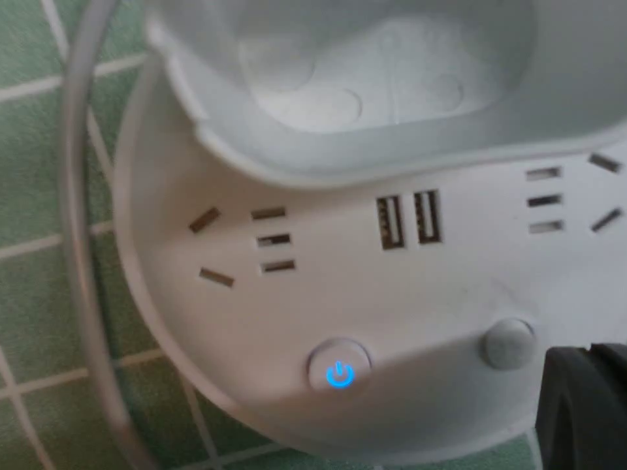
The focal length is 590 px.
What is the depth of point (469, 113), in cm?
13.2
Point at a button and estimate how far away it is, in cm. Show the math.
Pixel: (338, 363)
Edge pixels: (308, 366), (370, 366)
Apparent size = 370 - 308 = 62 px
Actual size ~ 1.5 cm
Distance = focal length * actual size / apparent size = 590 * 1.5 / 62 = 14.3 cm
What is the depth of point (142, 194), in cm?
12.9
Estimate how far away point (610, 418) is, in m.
0.09
